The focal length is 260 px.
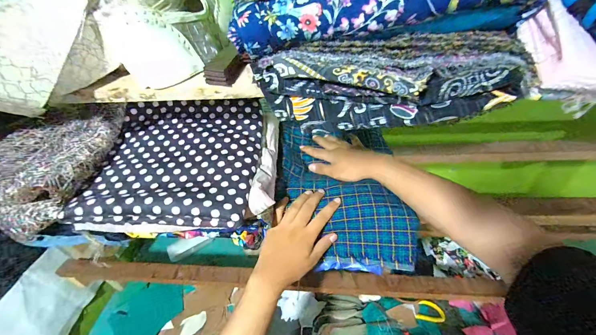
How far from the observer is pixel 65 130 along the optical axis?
1.507 ft

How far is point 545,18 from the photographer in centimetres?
23.8

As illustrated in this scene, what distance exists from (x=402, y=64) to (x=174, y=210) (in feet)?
0.97

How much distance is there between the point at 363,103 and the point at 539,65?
183mm

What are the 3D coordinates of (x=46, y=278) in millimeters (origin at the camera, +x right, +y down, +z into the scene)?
(-691, 305, 716)

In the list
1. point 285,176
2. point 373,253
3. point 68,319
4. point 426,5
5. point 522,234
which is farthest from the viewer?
point 68,319

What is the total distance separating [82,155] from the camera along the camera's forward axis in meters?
0.35

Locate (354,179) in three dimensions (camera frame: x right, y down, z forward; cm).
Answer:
(9.2, 1.9, 42.4)

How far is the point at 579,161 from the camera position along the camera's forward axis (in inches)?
28.47

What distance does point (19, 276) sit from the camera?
661 millimetres

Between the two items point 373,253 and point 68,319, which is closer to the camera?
point 373,253

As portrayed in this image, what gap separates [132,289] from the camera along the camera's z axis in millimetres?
843

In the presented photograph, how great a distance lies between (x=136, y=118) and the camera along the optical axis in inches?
17.41

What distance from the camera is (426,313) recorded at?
71.3 cm

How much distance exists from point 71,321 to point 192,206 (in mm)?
834

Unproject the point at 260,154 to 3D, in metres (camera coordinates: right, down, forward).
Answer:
(-0.060, -0.022, 0.418)

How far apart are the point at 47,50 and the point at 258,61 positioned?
21.1 centimetres

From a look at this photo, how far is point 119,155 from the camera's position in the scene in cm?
40.4

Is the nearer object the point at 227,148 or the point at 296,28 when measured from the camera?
the point at 296,28

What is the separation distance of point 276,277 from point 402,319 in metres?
0.51

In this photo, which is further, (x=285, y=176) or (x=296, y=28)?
(x=285, y=176)

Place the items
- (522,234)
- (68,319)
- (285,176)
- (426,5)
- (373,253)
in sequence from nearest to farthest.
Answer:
(426,5) < (522,234) < (373,253) < (285,176) < (68,319)

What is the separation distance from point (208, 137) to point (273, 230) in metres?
0.18
